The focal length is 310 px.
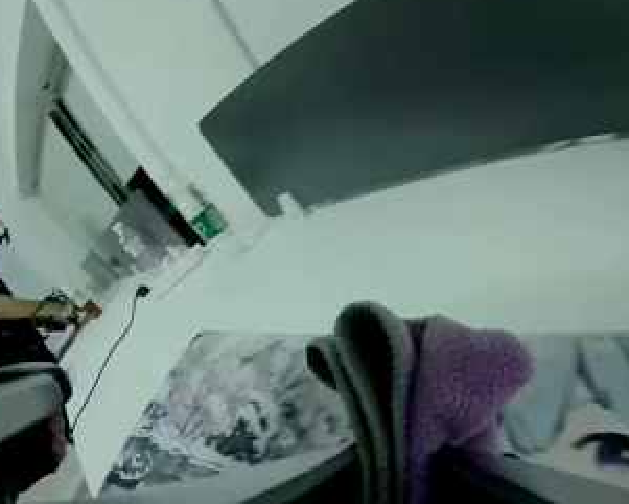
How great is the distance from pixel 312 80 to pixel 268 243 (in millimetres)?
315

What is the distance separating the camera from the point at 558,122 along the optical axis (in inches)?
11.15

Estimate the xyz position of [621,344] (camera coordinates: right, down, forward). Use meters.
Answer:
(0.177, 0.051, 0.122)

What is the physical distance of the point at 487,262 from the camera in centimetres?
24.7

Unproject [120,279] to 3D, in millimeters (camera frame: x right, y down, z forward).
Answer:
(-1198, 139, 1898)

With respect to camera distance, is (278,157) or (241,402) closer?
(241,402)

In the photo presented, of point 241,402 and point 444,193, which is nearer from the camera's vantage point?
point 241,402

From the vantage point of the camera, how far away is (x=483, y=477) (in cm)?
5.9

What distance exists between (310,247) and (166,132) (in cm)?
62.4

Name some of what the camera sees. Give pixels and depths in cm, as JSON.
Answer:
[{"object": "cloth", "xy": [456, 377], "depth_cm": 8.5}]

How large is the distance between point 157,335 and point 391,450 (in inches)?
26.68

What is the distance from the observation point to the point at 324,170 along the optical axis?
20.76 inches

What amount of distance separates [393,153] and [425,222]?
0.445ft

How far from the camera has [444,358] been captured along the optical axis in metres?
0.089

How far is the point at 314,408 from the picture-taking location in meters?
0.242

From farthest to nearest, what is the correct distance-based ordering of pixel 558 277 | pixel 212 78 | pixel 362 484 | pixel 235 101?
pixel 212 78 → pixel 235 101 → pixel 558 277 → pixel 362 484

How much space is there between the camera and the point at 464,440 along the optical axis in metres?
0.081

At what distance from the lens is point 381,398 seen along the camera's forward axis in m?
0.090
